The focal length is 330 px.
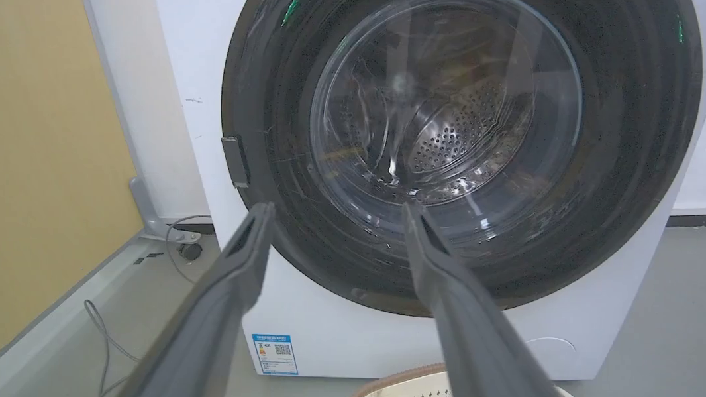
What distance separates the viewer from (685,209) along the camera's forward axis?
3.089 ft

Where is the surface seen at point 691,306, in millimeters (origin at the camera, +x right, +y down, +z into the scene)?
(763, 244, 709)

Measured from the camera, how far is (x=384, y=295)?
0.449m

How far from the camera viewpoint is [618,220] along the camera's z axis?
0.368 m

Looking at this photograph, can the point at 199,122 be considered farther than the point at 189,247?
No

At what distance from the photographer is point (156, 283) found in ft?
3.004

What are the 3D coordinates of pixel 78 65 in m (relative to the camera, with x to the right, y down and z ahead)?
(-0.690, -0.335, 0.762)

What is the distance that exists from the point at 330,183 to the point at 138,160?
0.864 meters

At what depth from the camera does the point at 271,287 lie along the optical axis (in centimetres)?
49.6

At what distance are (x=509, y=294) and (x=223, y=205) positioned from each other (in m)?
0.399

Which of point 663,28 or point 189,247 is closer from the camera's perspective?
point 663,28

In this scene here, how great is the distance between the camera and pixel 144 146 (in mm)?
972

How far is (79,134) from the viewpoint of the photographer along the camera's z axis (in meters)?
0.785

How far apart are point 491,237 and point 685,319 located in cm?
62.3

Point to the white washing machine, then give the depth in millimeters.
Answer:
(387, 340), 537 millimeters

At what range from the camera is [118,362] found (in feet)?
2.240

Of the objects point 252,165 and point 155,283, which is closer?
point 252,165

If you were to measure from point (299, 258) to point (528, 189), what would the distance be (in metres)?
0.313
